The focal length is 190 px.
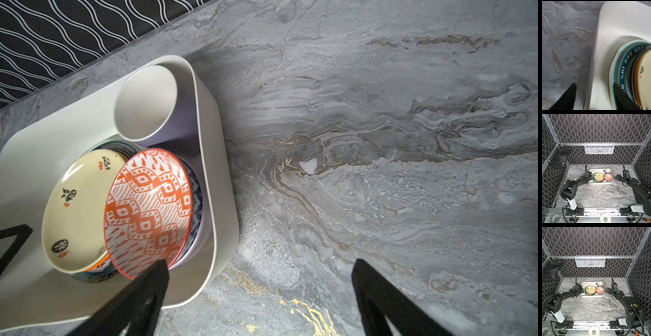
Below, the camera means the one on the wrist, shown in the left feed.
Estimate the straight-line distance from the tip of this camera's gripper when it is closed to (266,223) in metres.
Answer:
0.141

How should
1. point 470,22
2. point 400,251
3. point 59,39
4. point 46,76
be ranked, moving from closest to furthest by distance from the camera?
1. point 400,251
2. point 470,22
3. point 59,39
4. point 46,76

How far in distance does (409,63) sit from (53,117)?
50.1cm

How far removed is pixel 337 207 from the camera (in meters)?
0.214

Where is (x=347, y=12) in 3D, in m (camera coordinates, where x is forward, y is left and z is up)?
(0.256, -0.119, 0.191)

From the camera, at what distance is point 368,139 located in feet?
0.715

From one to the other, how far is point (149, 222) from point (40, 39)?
474 mm

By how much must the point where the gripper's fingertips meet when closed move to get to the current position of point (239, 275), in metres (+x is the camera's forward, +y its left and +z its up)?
(0.136, 0.023, -0.078)

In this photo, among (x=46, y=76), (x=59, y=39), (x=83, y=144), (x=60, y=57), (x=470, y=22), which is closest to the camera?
(x=470, y=22)

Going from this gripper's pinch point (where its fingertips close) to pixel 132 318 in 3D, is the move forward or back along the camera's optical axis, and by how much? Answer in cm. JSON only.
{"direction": "back", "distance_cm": 2.4}

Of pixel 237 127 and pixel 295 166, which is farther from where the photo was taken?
pixel 237 127

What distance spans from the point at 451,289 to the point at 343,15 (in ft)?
1.036

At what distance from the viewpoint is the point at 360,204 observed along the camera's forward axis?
0.207m

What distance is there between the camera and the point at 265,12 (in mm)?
297

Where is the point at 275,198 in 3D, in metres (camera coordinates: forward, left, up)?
(0.236, -0.020, -0.042)

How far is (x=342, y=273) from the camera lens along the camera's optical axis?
7.85 inches

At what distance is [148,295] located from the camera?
78 millimetres

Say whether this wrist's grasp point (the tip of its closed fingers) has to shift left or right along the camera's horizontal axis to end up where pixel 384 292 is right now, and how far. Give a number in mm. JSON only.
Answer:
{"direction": "right", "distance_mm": 48}

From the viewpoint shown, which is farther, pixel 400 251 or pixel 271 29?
pixel 271 29

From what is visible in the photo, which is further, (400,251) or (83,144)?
(83,144)

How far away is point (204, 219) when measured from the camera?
20.0cm

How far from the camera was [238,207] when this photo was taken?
24.8cm

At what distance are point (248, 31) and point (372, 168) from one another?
10.44 inches

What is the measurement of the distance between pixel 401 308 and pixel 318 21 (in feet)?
1.022

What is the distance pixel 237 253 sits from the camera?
237 millimetres

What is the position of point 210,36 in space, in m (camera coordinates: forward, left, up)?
(0.321, 0.083, 0.201)

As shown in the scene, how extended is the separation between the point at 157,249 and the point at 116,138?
0.700 ft
